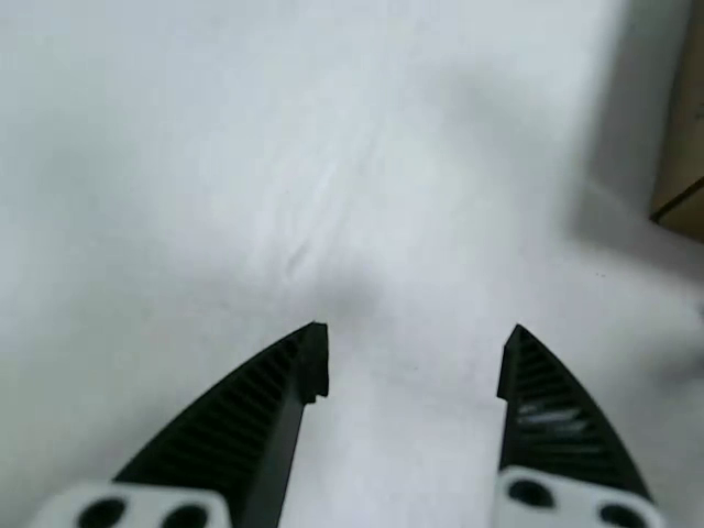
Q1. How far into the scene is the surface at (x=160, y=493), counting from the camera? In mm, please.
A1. Around 74 millimetres.

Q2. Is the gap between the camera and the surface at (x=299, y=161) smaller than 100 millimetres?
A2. Nope.

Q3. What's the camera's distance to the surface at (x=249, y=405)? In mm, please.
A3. Around 100 millimetres.

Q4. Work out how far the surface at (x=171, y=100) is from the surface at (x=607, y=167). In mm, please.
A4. Around 193 millimetres.

